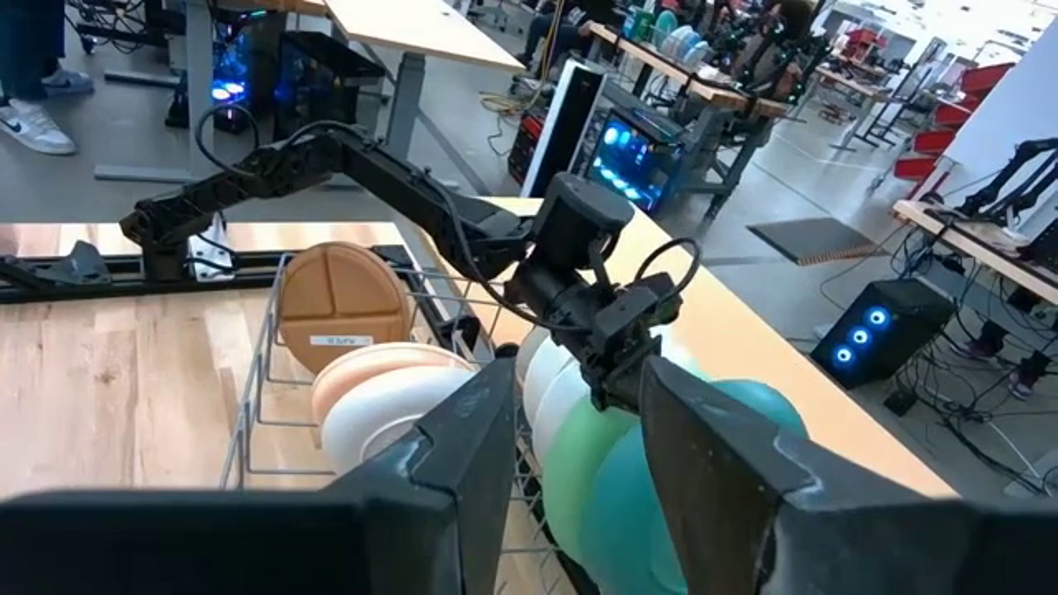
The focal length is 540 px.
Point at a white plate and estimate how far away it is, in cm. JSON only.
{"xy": [384, 405], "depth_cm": 48.1}
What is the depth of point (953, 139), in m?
4.169
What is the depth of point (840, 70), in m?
4.867
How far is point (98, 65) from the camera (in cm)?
288.5
